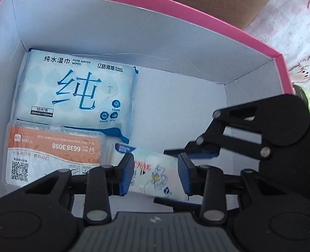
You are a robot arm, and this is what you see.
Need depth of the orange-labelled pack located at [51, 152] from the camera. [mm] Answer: 144 millimetres from the camera.
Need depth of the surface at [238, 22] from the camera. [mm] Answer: 207 millimetres from the camera.
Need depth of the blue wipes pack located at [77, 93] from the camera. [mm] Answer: 174 millimetres from the camera.
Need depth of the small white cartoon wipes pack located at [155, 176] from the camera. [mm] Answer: 175 millimetres from the camera.
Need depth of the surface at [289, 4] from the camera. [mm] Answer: 203 millimetres from the camera.
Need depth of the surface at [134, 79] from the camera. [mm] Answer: 210 millimetres from the camera.
